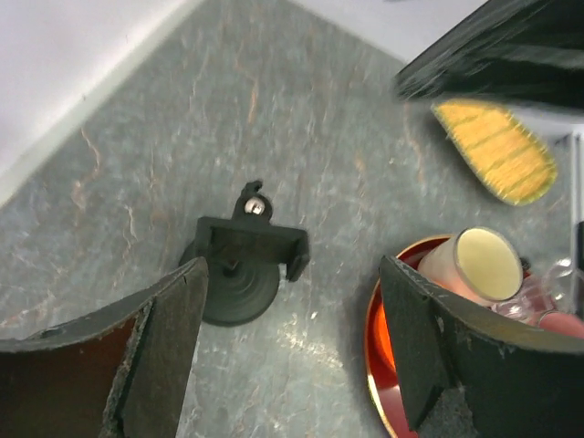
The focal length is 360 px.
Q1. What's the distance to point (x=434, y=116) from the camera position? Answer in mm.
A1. 609 mm.

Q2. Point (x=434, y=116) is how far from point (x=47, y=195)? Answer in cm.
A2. 57.5 cm.

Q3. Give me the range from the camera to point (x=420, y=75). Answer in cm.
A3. 14.9 cm.

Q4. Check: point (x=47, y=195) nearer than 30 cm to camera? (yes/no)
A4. No.

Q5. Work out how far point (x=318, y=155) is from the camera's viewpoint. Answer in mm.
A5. 508 mm.

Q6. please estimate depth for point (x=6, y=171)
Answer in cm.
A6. 39.0 cm.

